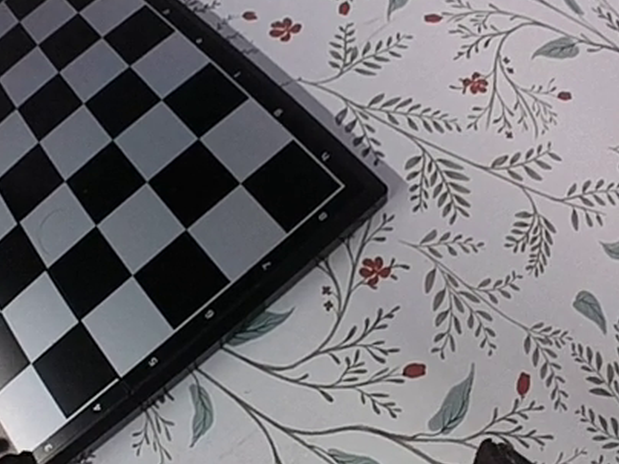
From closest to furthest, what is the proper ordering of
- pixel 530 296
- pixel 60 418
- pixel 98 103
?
1. pixel 60 418
2. pixel 530 296
3. pixel 98 103

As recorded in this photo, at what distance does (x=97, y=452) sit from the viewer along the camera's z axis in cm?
21.2

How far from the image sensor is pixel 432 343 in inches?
8.68

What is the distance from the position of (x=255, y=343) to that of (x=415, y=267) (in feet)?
0.258

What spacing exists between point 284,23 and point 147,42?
7.6 centimetres

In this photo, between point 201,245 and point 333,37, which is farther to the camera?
point 333,37

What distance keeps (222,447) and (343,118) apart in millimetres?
165

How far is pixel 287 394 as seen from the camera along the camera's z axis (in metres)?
0.217

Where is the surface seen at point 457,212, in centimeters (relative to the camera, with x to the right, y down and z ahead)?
(6.9, -0.9, 23.8)

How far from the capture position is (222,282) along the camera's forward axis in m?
0.217

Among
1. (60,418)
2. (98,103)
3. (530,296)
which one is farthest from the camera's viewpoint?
(98,103)

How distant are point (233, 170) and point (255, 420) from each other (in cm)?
11.1

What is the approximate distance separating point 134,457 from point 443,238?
172mm

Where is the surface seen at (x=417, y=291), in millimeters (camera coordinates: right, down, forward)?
(48, 26, 228)

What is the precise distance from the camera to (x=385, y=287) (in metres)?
0.229

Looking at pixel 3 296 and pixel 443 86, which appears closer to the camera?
pixel 3 296

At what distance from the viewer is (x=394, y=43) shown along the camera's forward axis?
0.268 meters

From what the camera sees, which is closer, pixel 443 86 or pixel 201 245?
pixel 201 245

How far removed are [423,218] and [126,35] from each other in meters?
0.185

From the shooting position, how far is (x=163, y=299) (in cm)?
21.6

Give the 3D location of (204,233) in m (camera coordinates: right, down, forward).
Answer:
(-0.046, 0.001, 0.224)

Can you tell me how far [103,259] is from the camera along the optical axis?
0.732 feet

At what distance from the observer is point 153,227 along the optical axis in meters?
0.226
